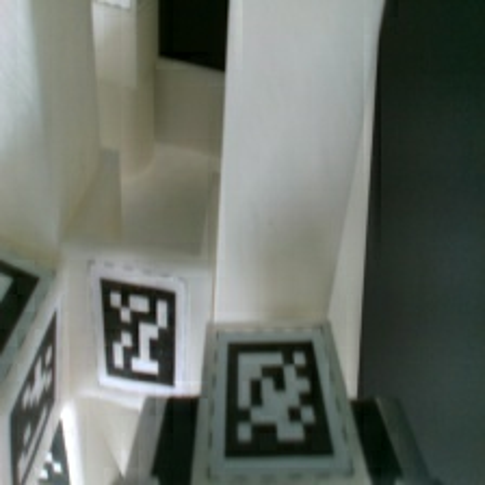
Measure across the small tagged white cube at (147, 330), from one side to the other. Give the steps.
Actual size ≈ 2.4 cm
Edge pixels: (96, 330), (185, 330)
Apparent size = 185 - 96 = 89 px
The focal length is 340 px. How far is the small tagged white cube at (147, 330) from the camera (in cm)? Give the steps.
Depth = focal length × actual size / apparent size = 340 × 2.4 / 89 = 9.2 cm
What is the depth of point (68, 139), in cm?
8.8
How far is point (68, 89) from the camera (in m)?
0.088
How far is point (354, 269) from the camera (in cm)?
16.4
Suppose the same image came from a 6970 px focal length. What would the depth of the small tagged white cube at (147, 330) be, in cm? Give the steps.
Depth = focal length × actual size / apparent size = 6970 × 2.4 / 89 = 188.0 cm
